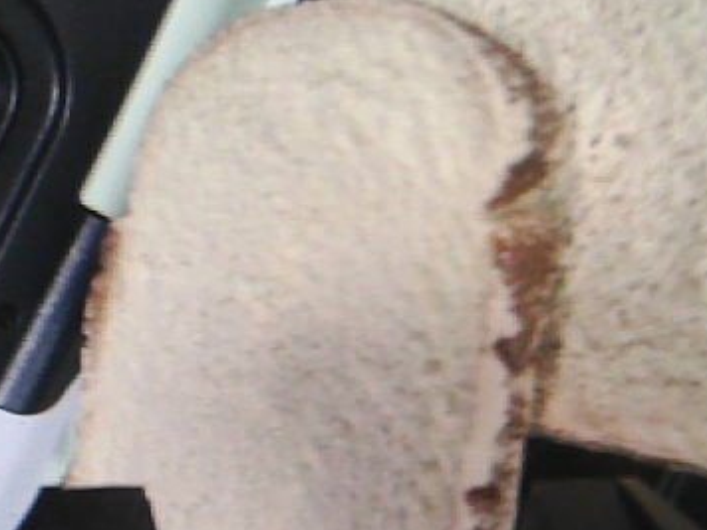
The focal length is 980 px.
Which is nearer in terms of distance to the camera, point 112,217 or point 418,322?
point 418,322

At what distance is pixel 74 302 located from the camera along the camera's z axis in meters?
0.230

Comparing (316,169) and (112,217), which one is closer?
(316,169)

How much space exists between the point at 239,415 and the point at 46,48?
9.7cm

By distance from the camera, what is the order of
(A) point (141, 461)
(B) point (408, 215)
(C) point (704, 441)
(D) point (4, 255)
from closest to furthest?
(C) point (704, 441), (B) point (408, 215), (A) point (141, 461), (D) point (4, 255)

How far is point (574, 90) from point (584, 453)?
2.41 inches

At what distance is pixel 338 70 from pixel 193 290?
0.163ft

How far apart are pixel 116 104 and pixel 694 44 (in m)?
0.128

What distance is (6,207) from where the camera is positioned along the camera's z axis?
8.62 inches

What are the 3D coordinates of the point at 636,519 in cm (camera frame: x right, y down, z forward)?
(2.9, 2.6, 10.2)

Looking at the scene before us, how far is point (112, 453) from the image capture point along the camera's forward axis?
7.68 inches

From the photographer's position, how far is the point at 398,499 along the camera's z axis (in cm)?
15.5

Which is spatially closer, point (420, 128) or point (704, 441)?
point (704, 441)

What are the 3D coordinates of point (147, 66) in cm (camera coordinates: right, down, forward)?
(-4.7, -4.6, 22.5)

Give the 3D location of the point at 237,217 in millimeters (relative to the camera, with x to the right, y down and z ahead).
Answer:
(-22, -9, 182)

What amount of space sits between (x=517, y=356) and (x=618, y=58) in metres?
0.052

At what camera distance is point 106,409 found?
19.7 centimetres

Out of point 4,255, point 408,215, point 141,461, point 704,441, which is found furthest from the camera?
point 4,255

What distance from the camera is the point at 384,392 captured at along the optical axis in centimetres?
15.9

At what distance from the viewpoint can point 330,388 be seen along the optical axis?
166 mm

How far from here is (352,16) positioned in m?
0.176

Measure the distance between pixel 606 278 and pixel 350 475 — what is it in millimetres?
52

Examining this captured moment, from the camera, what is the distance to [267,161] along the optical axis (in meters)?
0.180
